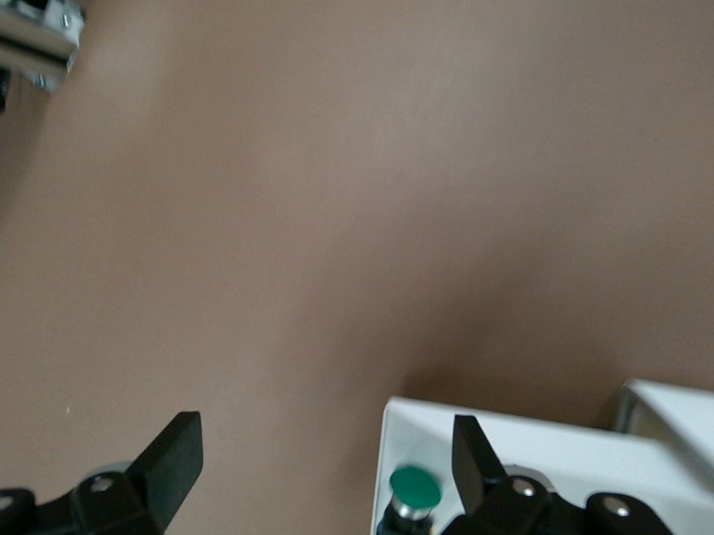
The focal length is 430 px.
Query: Please compare the point at (x=571, y=344) and the button at (x=413, y=488) and say which is nearer to the camera. Reply in plain English.
Result: I'd say the button at (x=413, y=488).
Query: What's the depth to the point at (x=696, y=412)? In cm, please. Reply in plain English.
Result: Estimated at 31.6 centimeters.
Query: Please tell me the depth of the drawer at (x=536, y=445) as seen from the camera. In cm, please. Reply in plain English.
Result: 29.1 centimeters or so.
Query: Estimate the distance between the camera and the point at (x=465, y=85). In cm, please. Reply in plain English.
Result: Roughly 34.4 centimeters from the viewpoint.
Query: What's the distance to the point at (x=595, y=348) from the camera position? In cm, please. Reply in plain English.
Result: About 36.5 centimeters from the camera.
Query: How far does the point at (x=441, y=164) lie from the point of view of this shot? In cm, please. Reply in plain English.
Result: Approximately 35.8 centimeters.
Query: What distance separates the point at (x=325, y=177) from the camera? In cm, please. Reply in plain English.
Result: 37.6 centimeters, roughly.
Query: Estimate the distance that separates the button at (x=413, y=488) and the drawer at (x=536, y=445). In cm, please. Reply in plain English.
Result: Looks like 9.5 centimeters.
